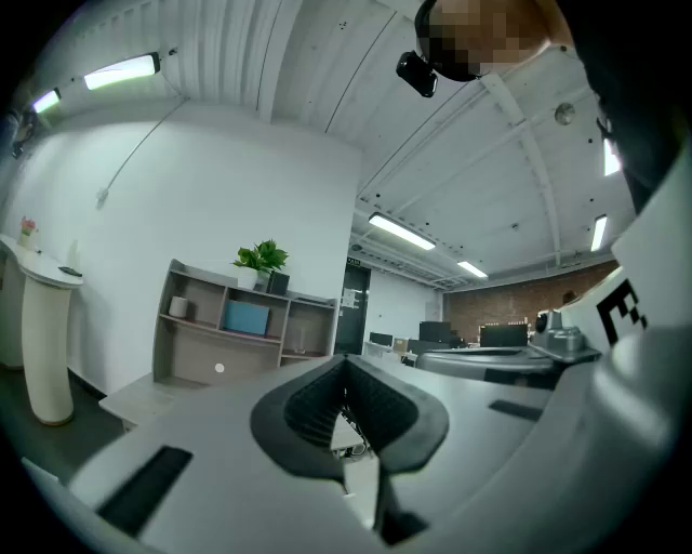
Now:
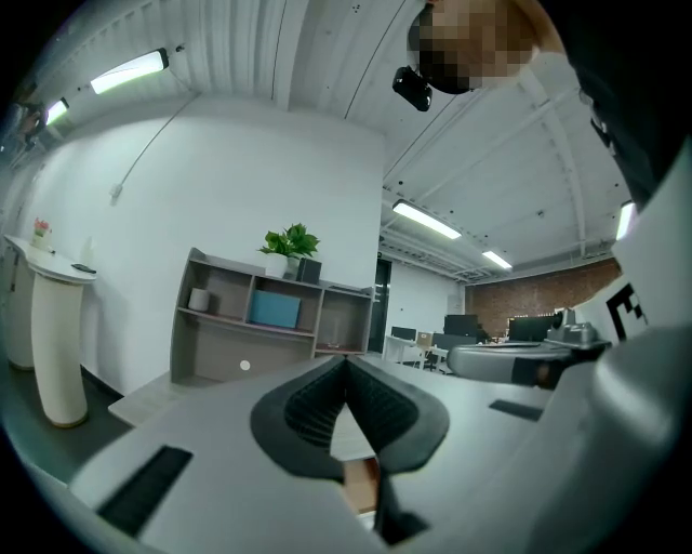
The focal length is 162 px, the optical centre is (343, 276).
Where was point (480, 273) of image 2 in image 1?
[457, 281]
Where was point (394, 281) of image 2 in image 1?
[373, 288]
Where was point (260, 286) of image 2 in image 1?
[232, 296]
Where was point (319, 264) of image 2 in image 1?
[287, 277]
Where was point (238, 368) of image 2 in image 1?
[213, 370]
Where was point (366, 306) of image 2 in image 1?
[330, 316]
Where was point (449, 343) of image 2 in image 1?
[423, 349]
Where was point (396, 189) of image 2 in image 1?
[373, 202]
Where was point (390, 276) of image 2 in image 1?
[370, 283]
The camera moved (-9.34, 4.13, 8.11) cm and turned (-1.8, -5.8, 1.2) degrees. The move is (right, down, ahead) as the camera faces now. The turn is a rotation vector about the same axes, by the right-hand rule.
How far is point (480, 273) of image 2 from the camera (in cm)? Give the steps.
In image 1: (457, 281)
Lens distortion: too large to triangulate
Depth ≈ 402.3 cm
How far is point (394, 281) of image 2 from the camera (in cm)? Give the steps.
In image 1: (373, 288)
Lens distortion: small
Corrected for the turn = (373, 288) rotated by (1.8, 5.8, -1.2) degrees = (390, 282)
Parallax in x = 390 − 394 = -4 px, too small to triangulate
Depth ≈ 403.5 cm
